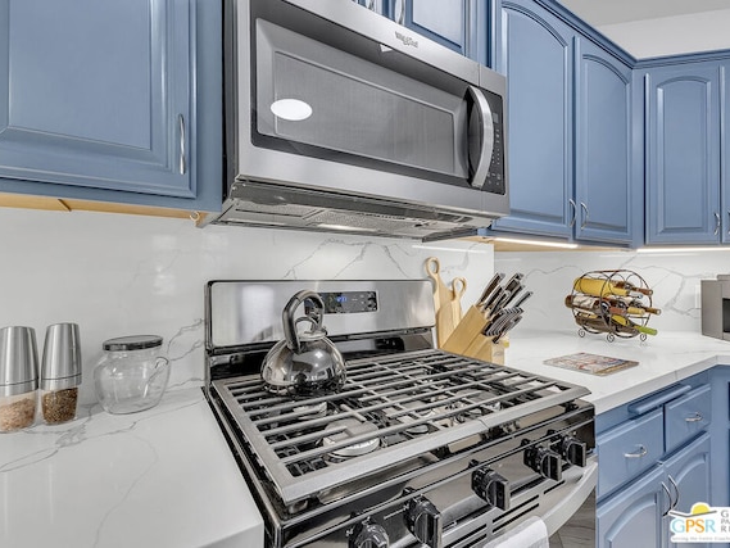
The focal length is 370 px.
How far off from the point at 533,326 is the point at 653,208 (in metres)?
0.88

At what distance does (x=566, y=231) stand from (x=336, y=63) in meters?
1.17

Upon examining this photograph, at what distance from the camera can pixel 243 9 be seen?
27.3 inches

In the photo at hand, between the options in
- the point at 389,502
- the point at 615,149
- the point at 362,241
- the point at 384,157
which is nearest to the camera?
the point at 389,502

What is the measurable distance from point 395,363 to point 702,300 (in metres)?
1.95

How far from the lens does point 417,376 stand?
1.00 m

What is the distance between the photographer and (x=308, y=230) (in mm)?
1178

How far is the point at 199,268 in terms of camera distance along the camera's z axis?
1026 millimetres

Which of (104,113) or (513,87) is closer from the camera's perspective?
(104,113)

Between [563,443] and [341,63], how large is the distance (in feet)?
3.15

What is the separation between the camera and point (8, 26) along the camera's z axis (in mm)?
622

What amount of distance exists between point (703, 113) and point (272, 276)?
222cm

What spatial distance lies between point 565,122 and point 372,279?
3.41 ft

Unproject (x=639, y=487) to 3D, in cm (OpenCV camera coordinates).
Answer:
(84, 65, 111)

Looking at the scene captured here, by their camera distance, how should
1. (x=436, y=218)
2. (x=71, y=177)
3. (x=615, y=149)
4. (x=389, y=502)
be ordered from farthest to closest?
(x=615, y=149) > (x=436, y=218) > (x=71, y=177) > (x=389, y=502)

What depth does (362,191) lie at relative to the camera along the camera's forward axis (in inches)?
32.1

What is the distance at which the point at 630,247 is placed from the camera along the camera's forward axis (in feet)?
5.95

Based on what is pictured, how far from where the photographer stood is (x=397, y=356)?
3.99ft

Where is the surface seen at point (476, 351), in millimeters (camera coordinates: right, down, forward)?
(380, 261, 1244)

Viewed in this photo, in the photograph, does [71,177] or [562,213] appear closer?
[71,177]

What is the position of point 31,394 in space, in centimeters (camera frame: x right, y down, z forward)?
(-67, 24, 76)

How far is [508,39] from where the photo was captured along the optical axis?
1.31 m

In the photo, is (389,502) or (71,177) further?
(71,177)
